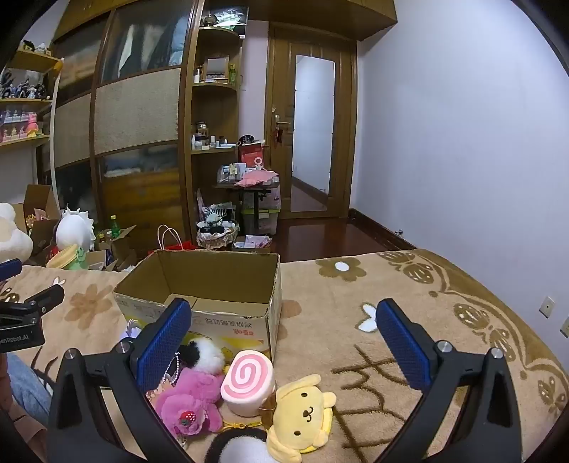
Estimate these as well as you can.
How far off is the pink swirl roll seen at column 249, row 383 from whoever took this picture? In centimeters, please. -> 20.4 centimeters
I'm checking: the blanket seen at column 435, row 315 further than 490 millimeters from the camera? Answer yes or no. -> No
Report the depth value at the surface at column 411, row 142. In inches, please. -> 52.9 inches
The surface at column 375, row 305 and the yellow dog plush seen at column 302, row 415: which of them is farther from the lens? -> The surface at column 375, row 305
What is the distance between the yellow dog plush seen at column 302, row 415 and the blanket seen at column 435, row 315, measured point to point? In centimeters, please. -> 31.8 centimeters
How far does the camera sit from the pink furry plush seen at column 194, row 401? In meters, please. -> 0.179 meters
